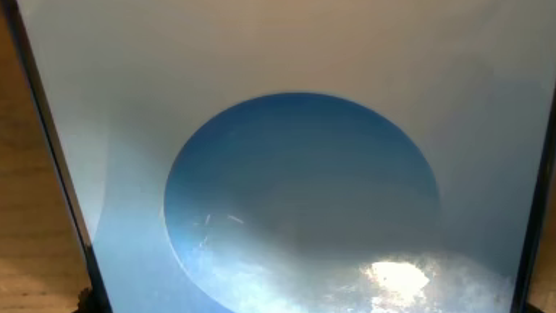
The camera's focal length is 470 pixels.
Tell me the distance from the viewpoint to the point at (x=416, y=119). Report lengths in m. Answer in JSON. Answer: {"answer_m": 0.066}
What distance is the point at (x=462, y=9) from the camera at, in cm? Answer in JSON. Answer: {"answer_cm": 5.9}
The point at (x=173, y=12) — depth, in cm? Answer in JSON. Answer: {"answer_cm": 6.3}
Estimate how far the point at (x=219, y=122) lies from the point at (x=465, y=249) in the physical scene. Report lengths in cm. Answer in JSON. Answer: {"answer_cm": 4.4}
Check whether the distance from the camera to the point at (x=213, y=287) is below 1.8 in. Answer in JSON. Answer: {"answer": false}
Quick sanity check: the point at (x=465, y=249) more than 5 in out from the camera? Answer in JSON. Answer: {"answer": false}
